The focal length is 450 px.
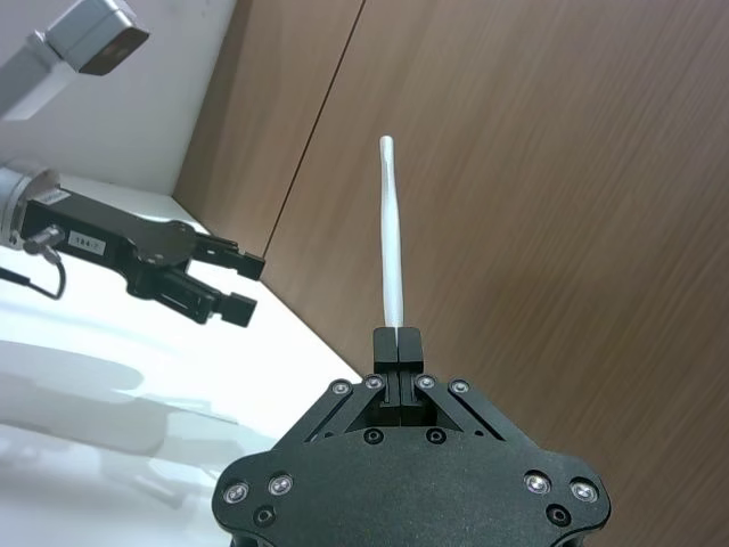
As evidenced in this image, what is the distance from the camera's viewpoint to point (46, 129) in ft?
3.732

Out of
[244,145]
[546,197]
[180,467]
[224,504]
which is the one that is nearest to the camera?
[224,504]

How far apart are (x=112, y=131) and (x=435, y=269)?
1.090 meters

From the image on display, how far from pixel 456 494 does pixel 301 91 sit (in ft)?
3.326

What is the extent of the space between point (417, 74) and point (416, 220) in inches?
9.74

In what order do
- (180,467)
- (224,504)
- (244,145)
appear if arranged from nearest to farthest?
(224,504) → (180,467) → (244,145)

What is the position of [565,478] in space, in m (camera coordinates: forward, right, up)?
(0.107, 0.048, -0.049)

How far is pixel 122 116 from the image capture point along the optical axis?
1257mm

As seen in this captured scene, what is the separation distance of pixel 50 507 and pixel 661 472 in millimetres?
525

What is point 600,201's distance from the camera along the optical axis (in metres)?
0.501

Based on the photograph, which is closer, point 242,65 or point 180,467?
point 180,467

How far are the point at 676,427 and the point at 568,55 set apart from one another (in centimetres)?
43.7

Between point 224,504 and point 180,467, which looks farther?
point 180,467

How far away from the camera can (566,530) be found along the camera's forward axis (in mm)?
95

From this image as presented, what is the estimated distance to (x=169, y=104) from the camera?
1.339 metres

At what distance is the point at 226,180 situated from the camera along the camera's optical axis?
3.931 ft

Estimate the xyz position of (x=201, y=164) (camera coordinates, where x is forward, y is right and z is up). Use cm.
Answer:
(133.1, -49.4, 32.4)

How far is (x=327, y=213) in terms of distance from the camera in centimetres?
84.7

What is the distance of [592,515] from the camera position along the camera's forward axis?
98 mm

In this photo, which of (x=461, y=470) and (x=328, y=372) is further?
(x=328, y=372)

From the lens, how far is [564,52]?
1.807ft

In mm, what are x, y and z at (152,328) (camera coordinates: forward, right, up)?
(590, -285, -73)
